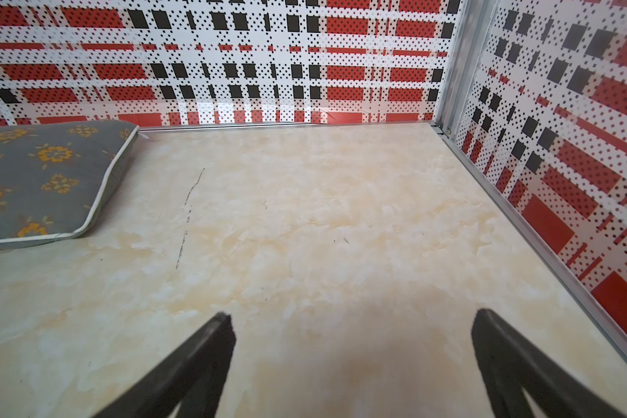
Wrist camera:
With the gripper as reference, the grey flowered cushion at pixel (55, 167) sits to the left.
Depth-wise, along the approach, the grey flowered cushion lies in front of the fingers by 0.163 m.
